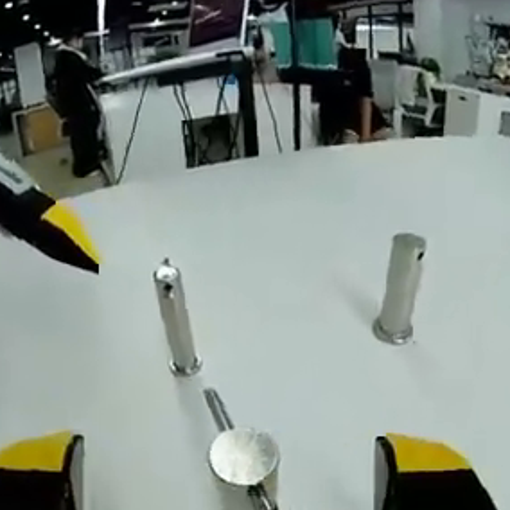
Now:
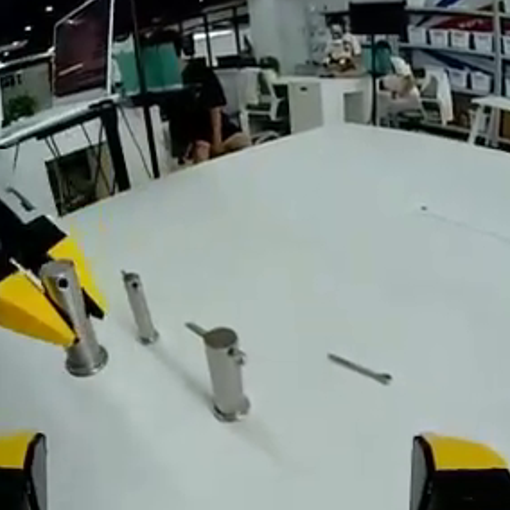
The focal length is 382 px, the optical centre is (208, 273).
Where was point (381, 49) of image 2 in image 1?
out of view
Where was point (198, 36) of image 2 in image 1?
[361, 27]
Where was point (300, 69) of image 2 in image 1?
[461, 79]
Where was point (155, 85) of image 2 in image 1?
[308, 61]
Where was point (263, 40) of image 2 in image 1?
[425, 41]
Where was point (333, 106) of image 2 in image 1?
[489, 123]
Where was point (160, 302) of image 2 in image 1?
[226, 310]
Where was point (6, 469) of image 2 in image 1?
on the gripper
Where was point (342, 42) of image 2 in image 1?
[505, 57]
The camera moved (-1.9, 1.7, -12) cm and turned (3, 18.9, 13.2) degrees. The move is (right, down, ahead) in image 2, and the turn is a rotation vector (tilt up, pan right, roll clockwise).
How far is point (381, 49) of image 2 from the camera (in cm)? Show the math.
Match in image 1: out of view, so can't triangulate
Estimated depth ≈ 321.5 cm
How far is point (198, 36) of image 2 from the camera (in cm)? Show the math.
Match in image 1: (361, 27)
Lens distortion: too large to triangulate
Estimated depth ≈ 503.1 cm
